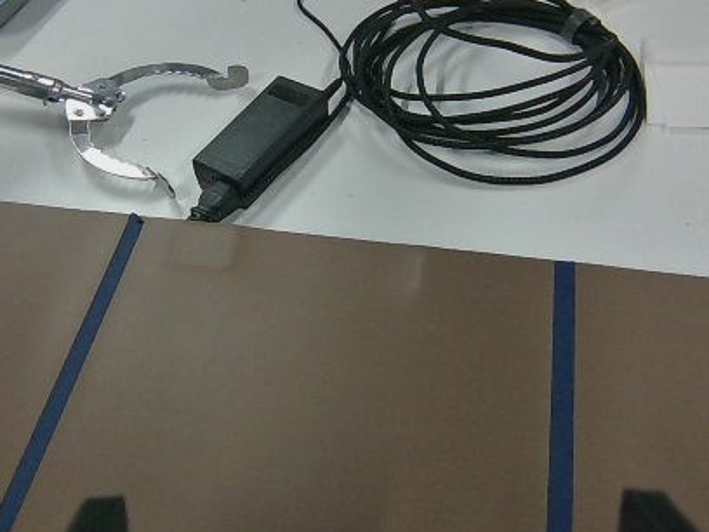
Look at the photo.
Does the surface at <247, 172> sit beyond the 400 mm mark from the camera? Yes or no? yes
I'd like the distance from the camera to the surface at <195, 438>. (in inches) 14.8 in
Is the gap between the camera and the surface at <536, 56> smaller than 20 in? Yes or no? no
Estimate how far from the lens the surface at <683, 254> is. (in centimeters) 51.9 cm
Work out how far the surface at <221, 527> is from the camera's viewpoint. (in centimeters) 35.1 cm
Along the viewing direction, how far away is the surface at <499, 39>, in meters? 0.660 m
